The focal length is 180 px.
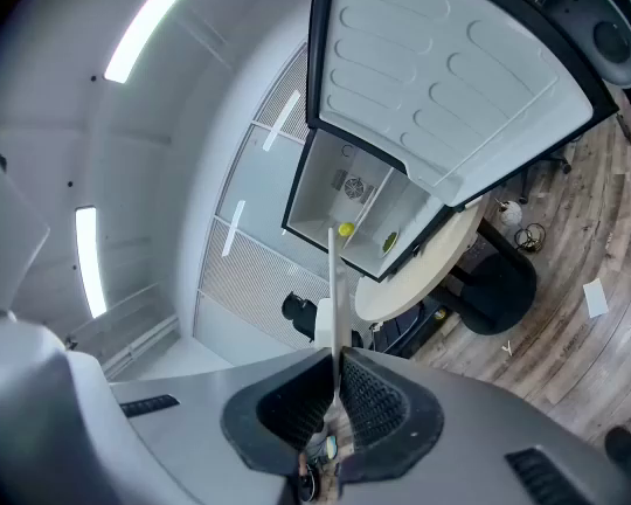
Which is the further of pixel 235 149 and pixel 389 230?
pixel 235 149

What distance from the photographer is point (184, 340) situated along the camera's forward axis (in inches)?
104.00

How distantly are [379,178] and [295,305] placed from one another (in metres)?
1.25

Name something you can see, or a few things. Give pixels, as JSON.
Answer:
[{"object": "plate", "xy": [333, 291]}]

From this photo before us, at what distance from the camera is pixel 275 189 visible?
1751mm

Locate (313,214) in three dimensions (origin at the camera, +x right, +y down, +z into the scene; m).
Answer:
(-0.009, -0.171, 0.787)

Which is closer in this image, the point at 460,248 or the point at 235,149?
the point at 460,248

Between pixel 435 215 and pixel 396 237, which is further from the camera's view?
pixel 396 237

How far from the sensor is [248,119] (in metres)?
1.64

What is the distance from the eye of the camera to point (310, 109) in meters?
0.36

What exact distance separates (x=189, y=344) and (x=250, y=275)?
2101mm

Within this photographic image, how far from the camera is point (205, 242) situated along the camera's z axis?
2102mm

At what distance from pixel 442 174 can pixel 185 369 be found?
3787 millimetres

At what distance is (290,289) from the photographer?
1957mm

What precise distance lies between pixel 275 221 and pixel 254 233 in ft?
0.95

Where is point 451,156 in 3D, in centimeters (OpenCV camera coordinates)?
(27.0, -20.3, 27.4)

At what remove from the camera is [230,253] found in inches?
80.56

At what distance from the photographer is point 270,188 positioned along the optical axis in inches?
69.30
